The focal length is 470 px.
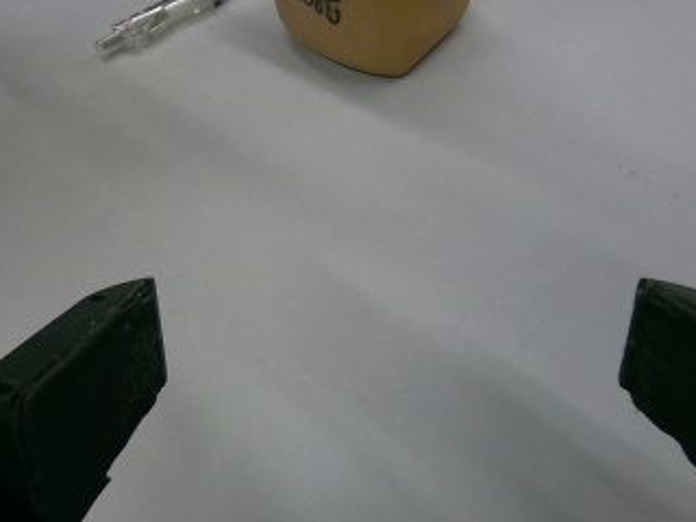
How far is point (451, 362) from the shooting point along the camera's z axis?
13.7 cm

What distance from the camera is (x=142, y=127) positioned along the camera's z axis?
7.98 inches

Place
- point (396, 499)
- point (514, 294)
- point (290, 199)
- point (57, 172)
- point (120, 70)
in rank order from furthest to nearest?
point (120, 70)
point (57, 172)
point (290, 199)
point (514, 294)
point (396, 499)

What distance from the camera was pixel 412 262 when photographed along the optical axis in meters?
0.154

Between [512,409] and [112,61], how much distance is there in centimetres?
23.3

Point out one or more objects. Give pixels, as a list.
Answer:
- clear pen (157,22)

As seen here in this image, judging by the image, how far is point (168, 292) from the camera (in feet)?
0.526

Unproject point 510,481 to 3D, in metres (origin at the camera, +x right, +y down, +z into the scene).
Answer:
(0.041, 0.056, 0.120)

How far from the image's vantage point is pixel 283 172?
0.180 meters

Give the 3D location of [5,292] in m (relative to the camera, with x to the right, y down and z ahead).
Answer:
(-0.123, 0.011, 0.169)

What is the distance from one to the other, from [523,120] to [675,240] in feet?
0.219

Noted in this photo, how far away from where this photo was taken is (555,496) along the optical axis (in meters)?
0.117

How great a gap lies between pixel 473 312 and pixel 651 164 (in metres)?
0.084

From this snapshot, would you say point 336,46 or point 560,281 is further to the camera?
point 336,46

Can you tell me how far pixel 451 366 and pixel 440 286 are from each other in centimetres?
2.6

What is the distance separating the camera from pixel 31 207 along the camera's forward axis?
188 mm

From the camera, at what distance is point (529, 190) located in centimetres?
16.3

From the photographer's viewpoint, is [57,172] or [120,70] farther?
[120,70]
